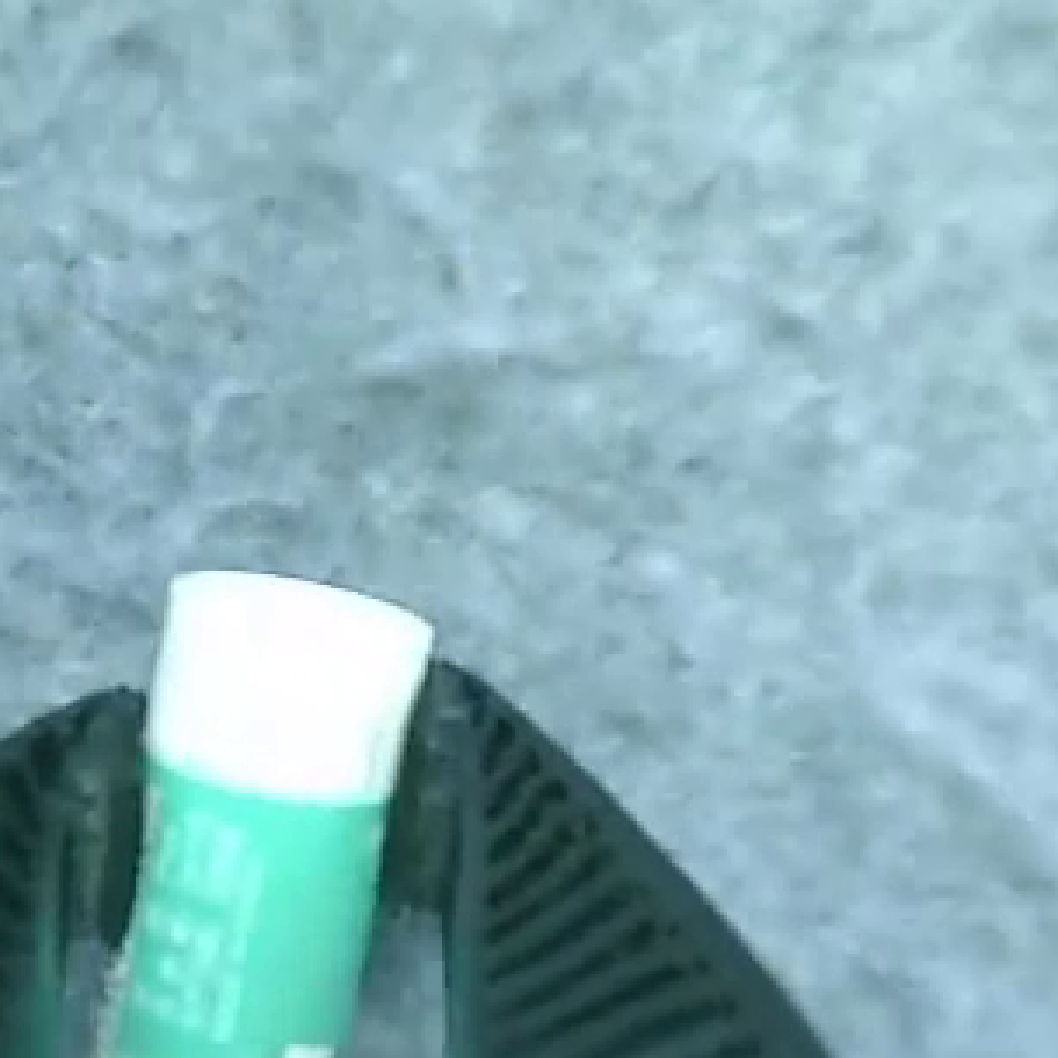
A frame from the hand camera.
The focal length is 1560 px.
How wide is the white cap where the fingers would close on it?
20 mm
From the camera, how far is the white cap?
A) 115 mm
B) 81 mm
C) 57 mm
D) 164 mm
A)
